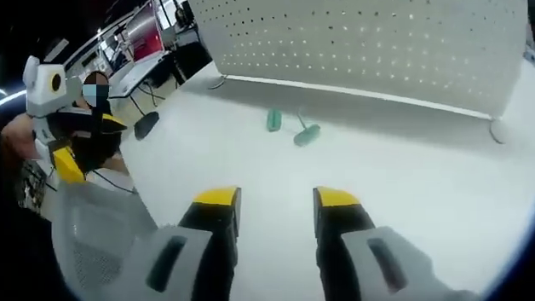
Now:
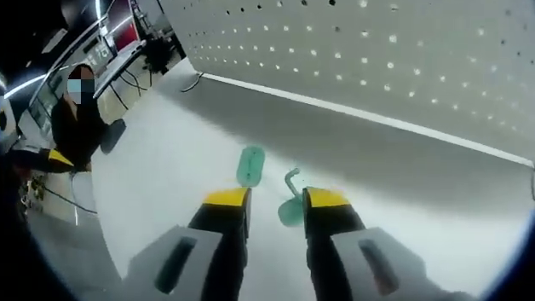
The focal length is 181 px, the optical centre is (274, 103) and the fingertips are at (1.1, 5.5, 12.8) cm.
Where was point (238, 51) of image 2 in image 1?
[261, 57]
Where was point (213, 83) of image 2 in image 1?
[237, 82]
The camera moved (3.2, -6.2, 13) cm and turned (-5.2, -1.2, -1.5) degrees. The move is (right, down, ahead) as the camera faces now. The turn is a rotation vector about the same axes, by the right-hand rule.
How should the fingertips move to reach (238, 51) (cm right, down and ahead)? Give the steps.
Same point in image 1: (261, 57)
Lens distortion: small
With the camera's turn undone = (261, 57) rotated by (5.2, 1.2, 1.5) degrees = (266, 39)
Shift in x = 266 - 238 = 28 px
Pixels from centre = 266 - 274 = -8 px
Depth = (focal length * move right - pixels from centre * move ahead) / shift = (181 * 3.2 - (-8) * 13) / 28 = (579.2 - (-104)) / 28 = 683.2 / 28 = 24.4 cm
Right of the camera ~ -4.9 cm
Down from the camera ~ -7.4 cm
From the fingertips = (right, down, depth) - fingertips = (-4.9, -7.4, 24.4) - (1.1, 5.5, 12.8) = (-6.0, -12.9, 11.6) cm
Is that point where the fingertips would close? no
